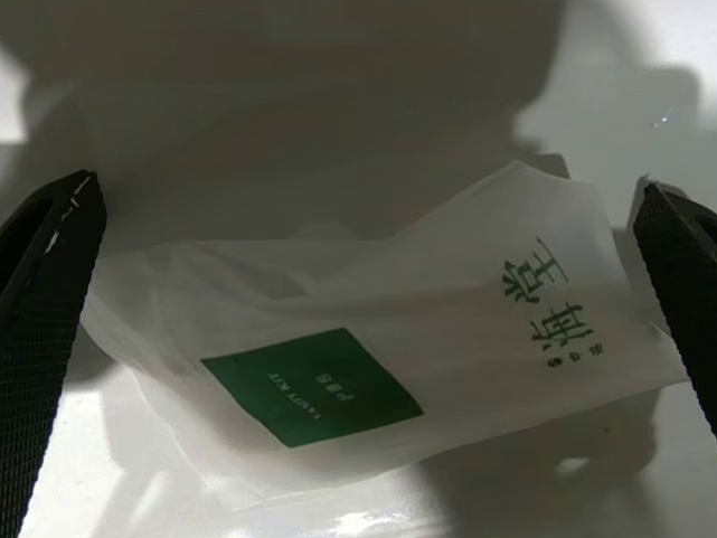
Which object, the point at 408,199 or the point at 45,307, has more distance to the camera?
the point at 408,199
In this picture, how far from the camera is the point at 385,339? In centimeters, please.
11.0 centimeters
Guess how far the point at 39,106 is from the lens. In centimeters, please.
11.7 centimeters
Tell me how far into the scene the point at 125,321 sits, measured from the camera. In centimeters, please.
11.6 centimeters
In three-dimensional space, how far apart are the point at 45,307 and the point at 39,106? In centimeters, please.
4.1 centimeters
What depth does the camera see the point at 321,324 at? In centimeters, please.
10.8 centimeters
